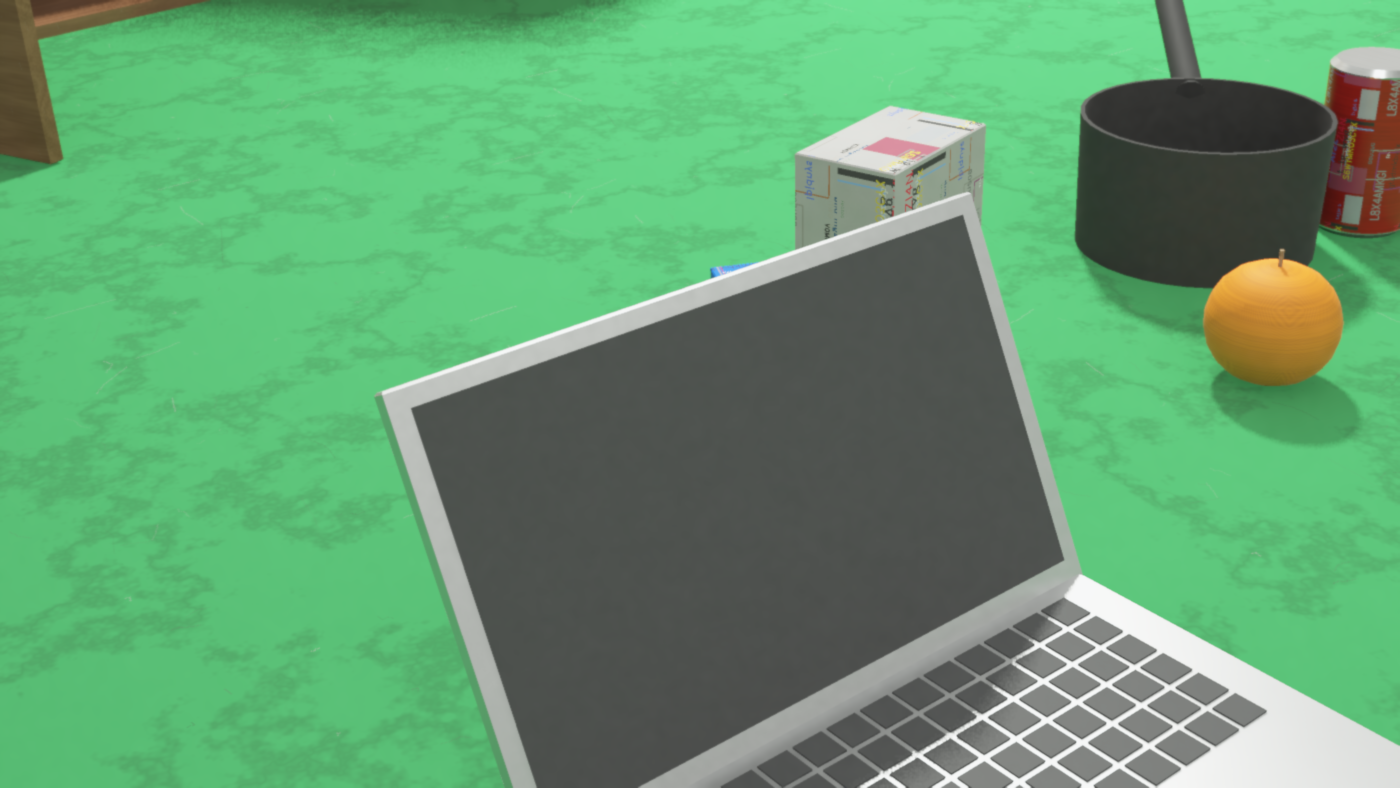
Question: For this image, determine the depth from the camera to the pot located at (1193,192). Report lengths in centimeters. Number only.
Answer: 109.6

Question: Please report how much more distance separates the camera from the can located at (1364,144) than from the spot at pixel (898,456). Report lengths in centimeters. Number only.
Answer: 41.1

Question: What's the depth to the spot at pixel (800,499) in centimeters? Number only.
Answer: 71.9

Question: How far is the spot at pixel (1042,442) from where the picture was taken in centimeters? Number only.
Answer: 79.9

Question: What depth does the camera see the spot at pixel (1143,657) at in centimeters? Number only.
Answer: 74.3

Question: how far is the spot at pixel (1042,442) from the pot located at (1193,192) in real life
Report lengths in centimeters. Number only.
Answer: 37.1

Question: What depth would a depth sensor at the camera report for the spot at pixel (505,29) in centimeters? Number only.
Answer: 177.3

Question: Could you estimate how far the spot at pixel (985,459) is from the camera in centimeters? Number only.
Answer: 77.8

